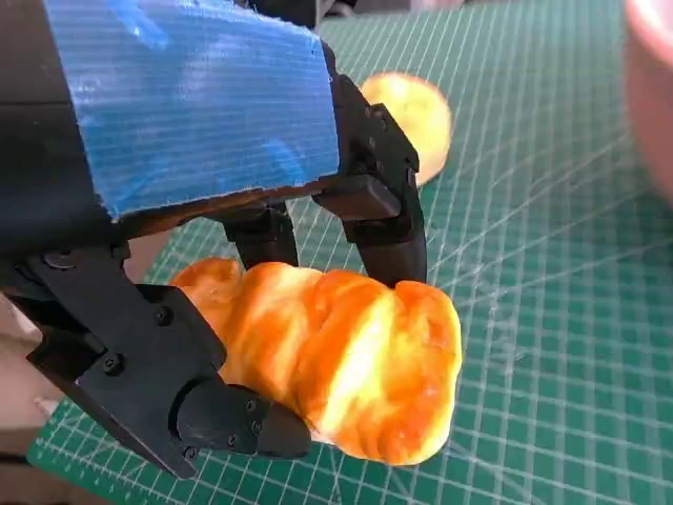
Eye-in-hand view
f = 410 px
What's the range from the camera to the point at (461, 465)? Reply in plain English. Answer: By my estimate, the point at (461, 465) is 15.1 centimetres from the camera.
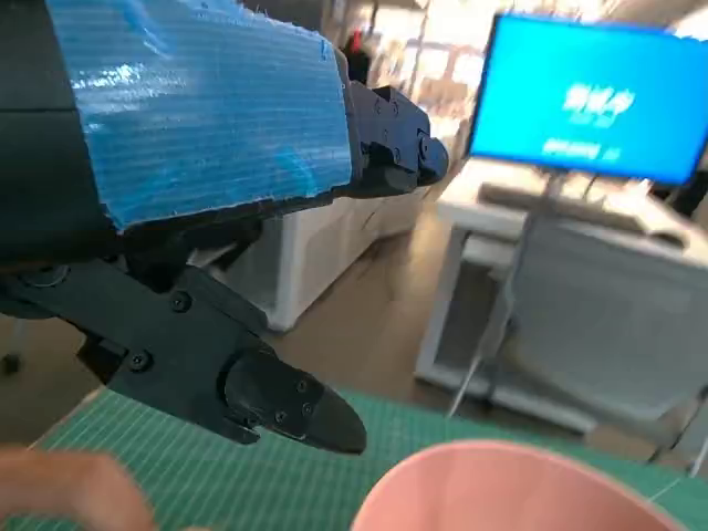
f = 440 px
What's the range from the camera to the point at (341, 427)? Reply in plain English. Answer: By my estimate, the point at (341, 427) is 12.5 centimetres from the camera.
